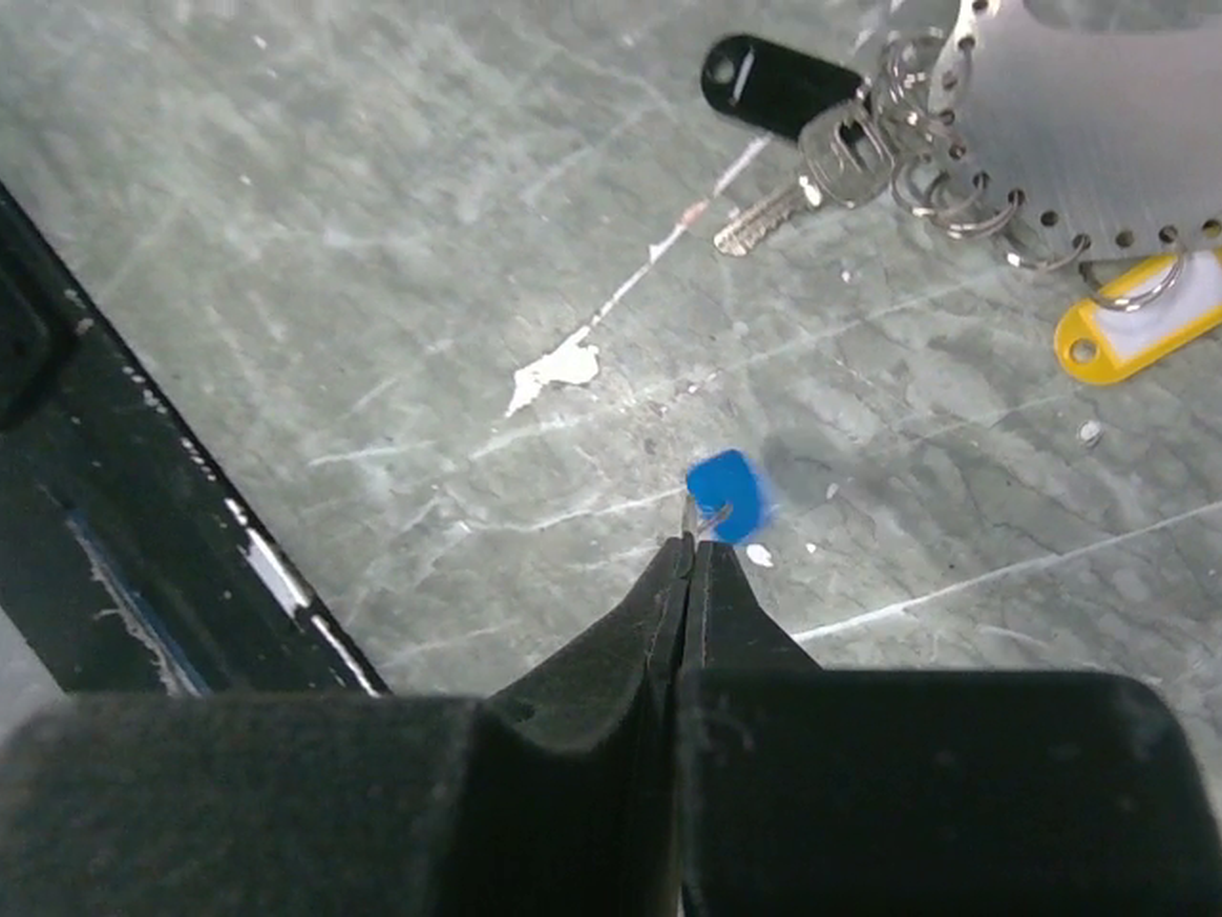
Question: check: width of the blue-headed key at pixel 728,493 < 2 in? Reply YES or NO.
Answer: YES

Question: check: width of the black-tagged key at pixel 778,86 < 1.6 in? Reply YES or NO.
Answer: YES

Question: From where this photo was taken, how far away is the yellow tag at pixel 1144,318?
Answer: 20.1 cm

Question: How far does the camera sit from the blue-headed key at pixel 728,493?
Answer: 22.4 cm

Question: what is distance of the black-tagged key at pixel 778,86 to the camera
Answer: 22.1 cm

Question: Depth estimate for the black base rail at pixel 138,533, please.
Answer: 30.5 cm

